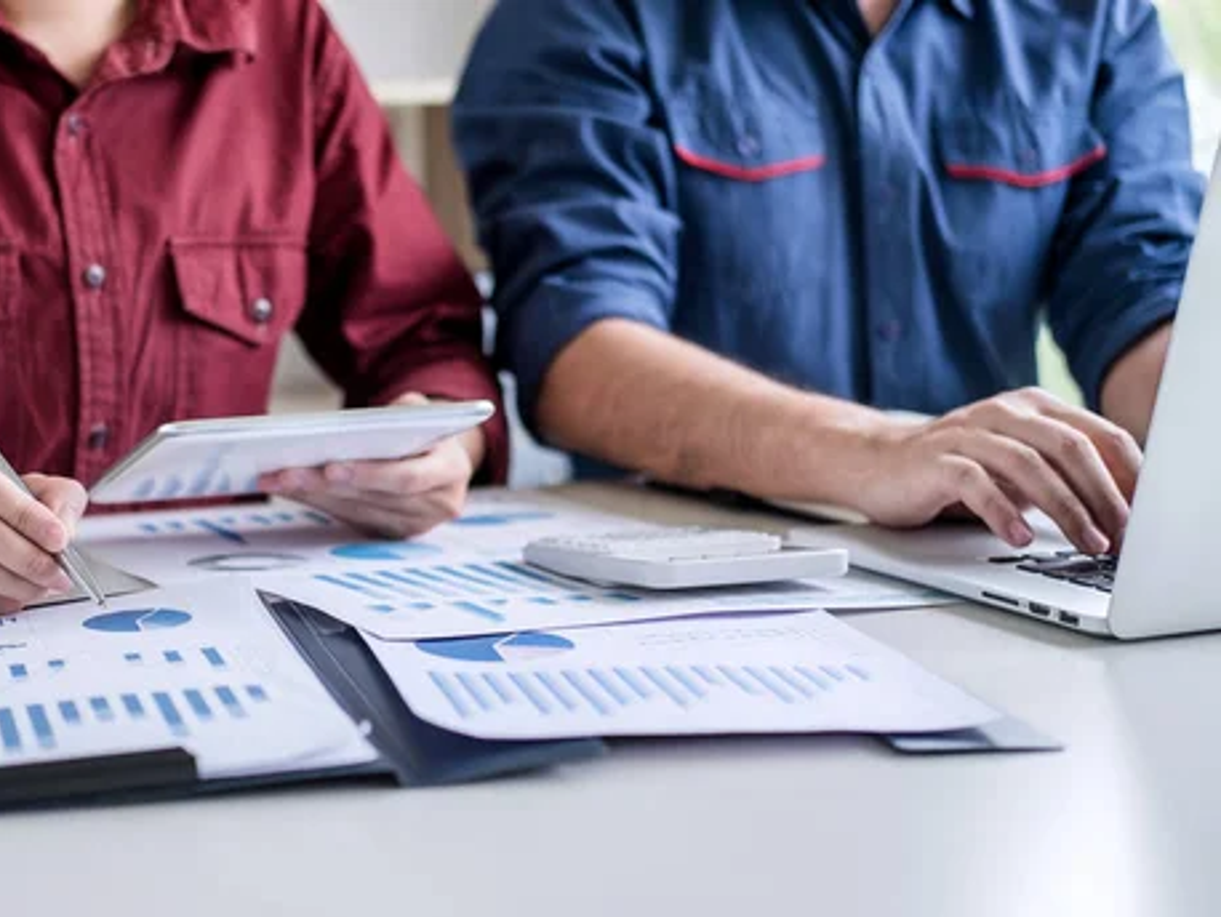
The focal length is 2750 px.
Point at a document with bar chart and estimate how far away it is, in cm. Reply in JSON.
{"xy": [547, 598], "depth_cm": 119.7}
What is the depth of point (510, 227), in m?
1.719
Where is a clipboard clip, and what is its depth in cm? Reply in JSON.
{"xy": [43, 782], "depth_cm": 94.6}
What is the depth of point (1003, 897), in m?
0.880
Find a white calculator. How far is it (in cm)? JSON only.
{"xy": [683, 558], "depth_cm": 120.6}
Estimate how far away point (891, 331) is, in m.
1.789
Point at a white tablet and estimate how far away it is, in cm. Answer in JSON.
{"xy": [270, 449], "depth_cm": 128.0}
